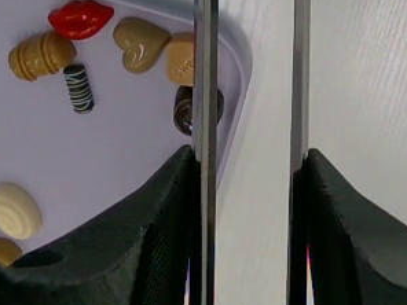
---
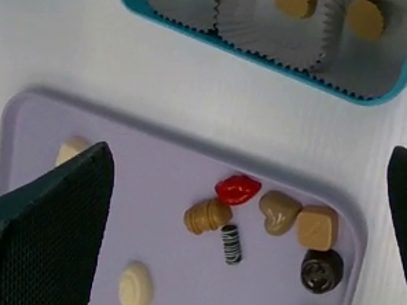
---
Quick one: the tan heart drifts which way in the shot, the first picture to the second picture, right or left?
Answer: right
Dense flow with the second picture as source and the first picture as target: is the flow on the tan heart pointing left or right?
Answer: left
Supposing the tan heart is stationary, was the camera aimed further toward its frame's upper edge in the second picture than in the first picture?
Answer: yes
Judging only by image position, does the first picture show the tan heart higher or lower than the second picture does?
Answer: higher
